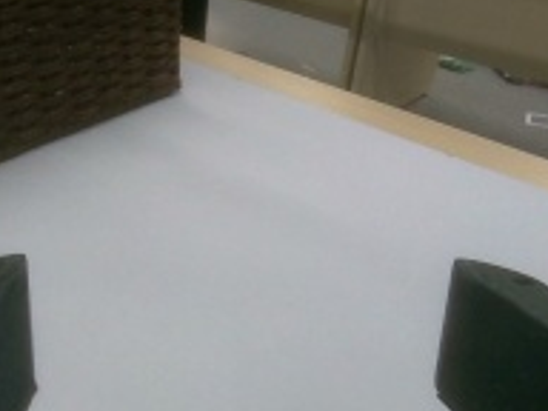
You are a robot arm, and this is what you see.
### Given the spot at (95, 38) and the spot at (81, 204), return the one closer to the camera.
The spot at (81, 204)

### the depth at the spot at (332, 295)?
Approx. 32.1 centimeters

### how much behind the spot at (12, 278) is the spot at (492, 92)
Approx. 235.1 centimeters

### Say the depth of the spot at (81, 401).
Approx. 24.3 centimeters

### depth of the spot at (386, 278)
Approx. 33.9 centimeters

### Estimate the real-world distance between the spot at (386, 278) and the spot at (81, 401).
Approx. 17.2 centimeters

